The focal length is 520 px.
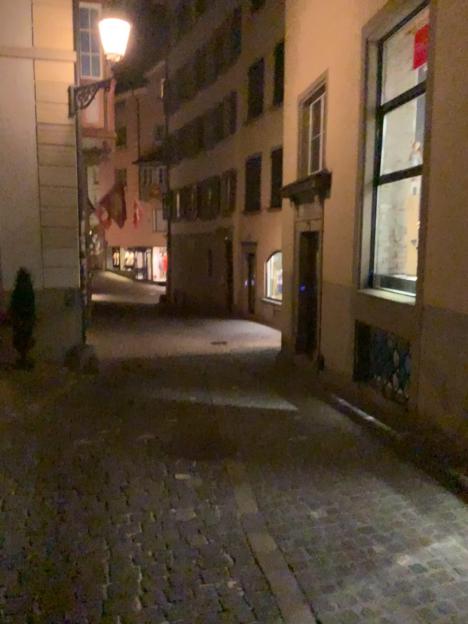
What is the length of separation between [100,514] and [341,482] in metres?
1.76

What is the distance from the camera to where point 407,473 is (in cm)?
409

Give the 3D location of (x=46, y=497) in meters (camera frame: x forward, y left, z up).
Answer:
(3.60, 1.30, -1.33)

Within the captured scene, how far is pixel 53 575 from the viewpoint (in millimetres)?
2684

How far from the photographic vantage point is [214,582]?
2666 millimetres

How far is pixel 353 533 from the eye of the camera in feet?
10.4

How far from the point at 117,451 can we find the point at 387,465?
2.33 metres

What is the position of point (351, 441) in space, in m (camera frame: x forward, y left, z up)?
(4.86, -1.10, -1.27)

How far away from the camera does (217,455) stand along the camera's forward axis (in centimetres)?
458

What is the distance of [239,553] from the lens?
2980 mm

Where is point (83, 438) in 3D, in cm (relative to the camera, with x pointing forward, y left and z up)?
(491, 142, -126)

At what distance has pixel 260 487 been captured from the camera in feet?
12.7

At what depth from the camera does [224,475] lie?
4.12 meters

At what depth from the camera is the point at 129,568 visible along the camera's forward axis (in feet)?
9.13
